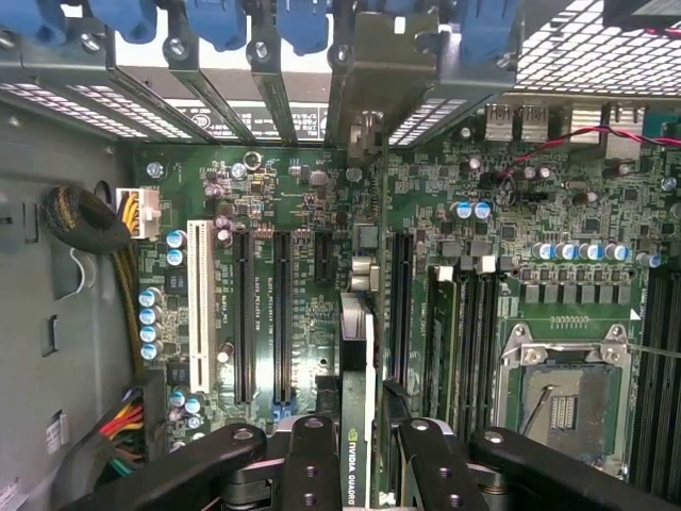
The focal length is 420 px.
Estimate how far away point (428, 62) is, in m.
0.105
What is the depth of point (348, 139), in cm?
19.0
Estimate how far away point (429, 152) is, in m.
0.215
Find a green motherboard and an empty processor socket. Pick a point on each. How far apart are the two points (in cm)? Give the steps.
Green motherboard: pixel (500, 213), depth ≈ 22.0 cm
Empty processor socket: pixel (559, 399), depth ≈ 23.2 cm
Offset in the image plane ≈ 10.9 cm
Depth offset = 23.2 - 22.0 = 1.2 cm
Distance = √(offset in the image plane² + depth offset²) = √(10.9² + 1.2²) = 11.0 cm
